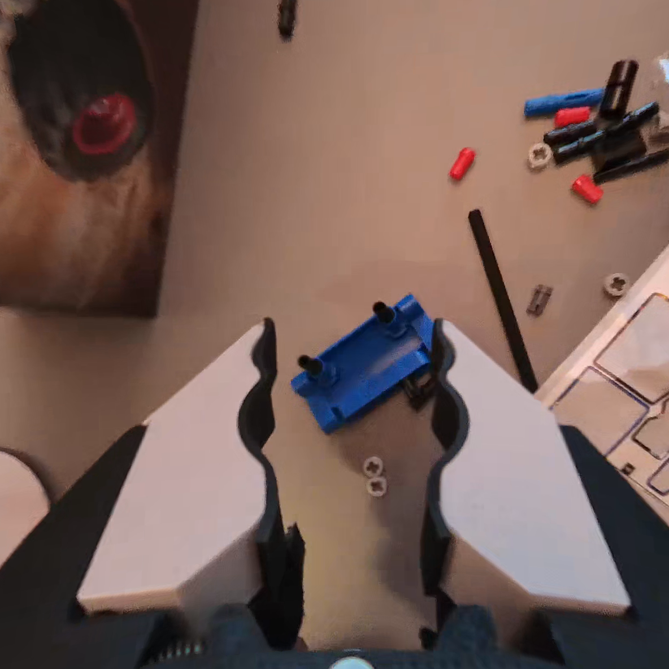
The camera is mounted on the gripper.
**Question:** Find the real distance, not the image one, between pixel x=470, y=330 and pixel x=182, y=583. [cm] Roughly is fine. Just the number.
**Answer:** 13

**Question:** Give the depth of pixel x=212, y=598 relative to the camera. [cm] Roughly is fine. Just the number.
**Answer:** 6

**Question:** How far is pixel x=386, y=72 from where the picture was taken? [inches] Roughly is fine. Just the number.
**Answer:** 7

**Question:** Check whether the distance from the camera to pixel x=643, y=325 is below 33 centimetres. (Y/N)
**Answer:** Y

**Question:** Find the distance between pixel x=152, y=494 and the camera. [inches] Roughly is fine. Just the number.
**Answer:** 3

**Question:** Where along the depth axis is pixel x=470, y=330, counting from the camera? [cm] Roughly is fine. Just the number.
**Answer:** 17

